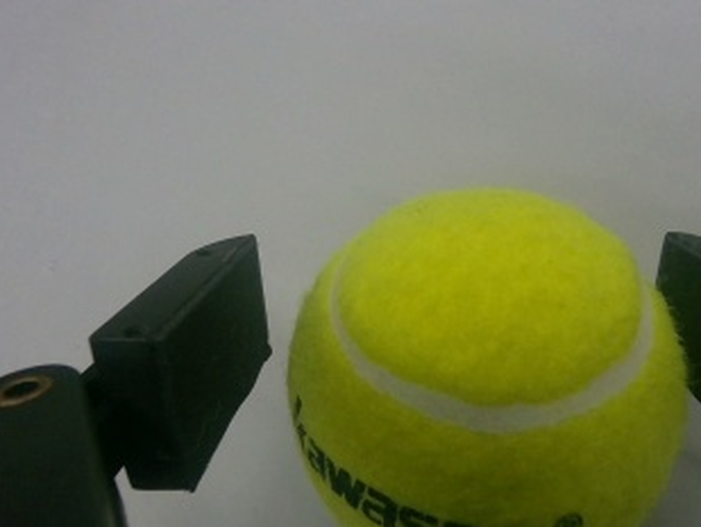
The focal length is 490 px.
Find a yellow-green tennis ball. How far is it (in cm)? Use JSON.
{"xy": [486, 375], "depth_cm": 6.1}
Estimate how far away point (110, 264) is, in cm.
16.3
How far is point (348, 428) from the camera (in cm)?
6.6
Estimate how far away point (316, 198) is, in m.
0.152
